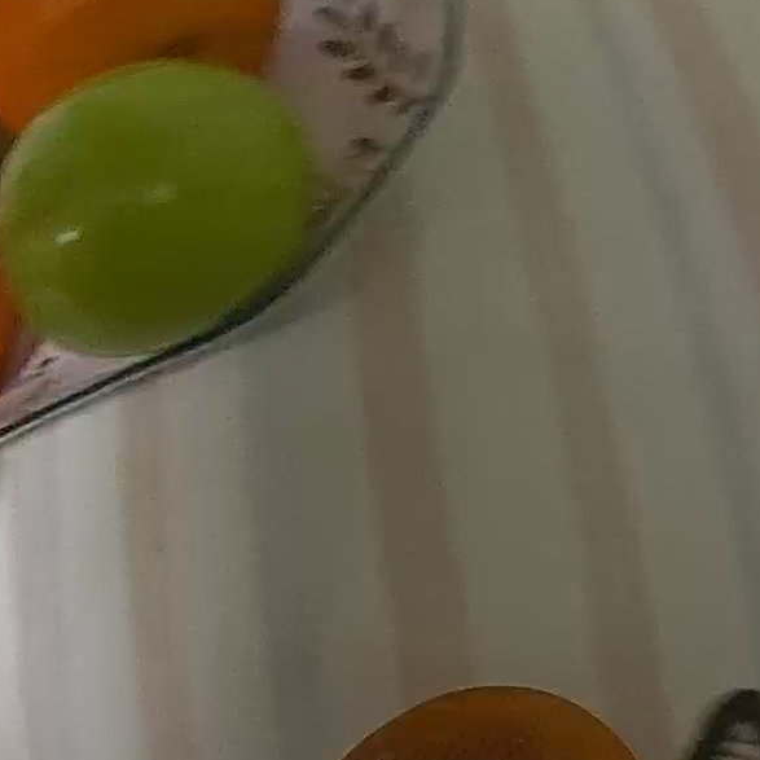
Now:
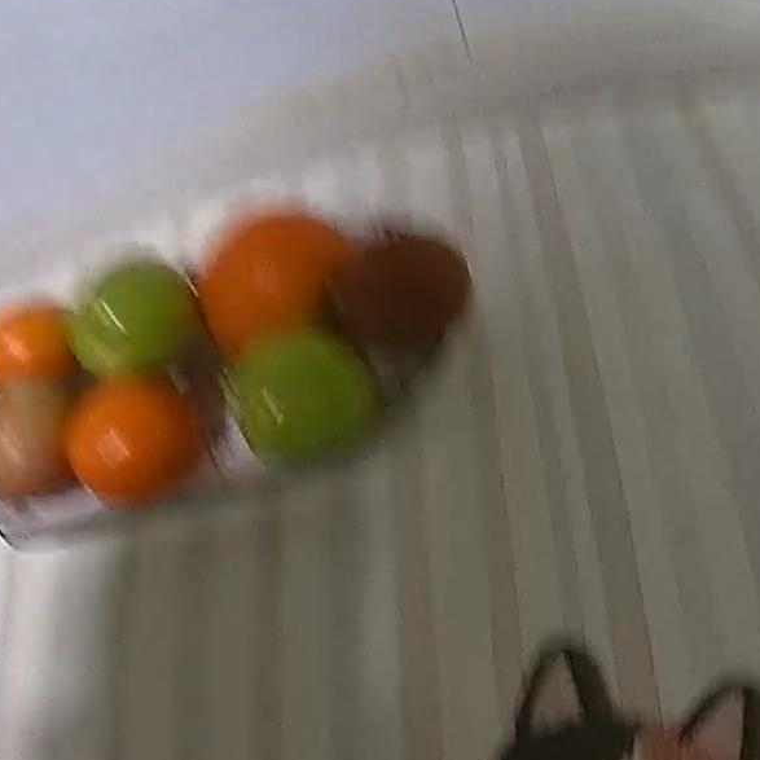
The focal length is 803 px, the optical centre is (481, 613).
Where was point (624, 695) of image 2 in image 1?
out of view
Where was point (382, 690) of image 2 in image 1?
out of view
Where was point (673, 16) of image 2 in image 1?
out of view
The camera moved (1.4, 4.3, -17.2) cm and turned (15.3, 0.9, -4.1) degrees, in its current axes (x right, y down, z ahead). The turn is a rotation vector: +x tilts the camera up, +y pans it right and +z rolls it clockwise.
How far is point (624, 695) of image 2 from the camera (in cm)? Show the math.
Match in image 1: out of view, so can't triangulate
Depth ≈ 28.9 cm
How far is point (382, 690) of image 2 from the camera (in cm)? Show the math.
Match in image 1: out of view, so can't triangulate
Depth ≈ 31.0 cm
